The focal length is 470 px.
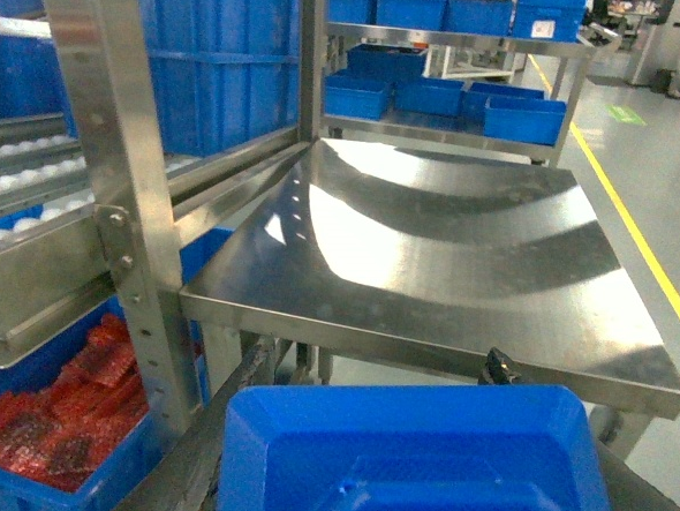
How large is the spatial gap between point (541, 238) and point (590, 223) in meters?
0.115

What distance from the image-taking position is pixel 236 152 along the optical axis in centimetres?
78.0

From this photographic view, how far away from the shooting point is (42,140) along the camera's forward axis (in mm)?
847

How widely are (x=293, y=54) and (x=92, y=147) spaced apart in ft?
2.311

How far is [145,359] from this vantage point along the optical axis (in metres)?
0.557

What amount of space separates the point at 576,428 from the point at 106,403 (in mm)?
933

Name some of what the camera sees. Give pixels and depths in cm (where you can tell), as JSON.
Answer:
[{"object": "bright blue bin", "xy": [421, 460]}, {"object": "rack", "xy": [121, 205], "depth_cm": 44.2}, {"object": "steel table", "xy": [456, 252], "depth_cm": 66.5}]

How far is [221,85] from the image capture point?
0.787 metres

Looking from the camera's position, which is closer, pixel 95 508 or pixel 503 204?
pixel 95 508

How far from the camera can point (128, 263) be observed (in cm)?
47.4

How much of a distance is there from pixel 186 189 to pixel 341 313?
282mm

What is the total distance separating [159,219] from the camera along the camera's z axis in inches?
18.81

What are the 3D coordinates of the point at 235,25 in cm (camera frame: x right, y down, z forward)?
(-17.7, -38.9, 79.2)

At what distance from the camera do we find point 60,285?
427 mm

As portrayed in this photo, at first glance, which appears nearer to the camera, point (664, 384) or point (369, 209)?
point (664, 384)

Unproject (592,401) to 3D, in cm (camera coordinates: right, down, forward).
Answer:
(25.9, 15.1, 47.4)

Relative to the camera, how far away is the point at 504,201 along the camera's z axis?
826mm

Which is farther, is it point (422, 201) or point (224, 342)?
point (422, 201)
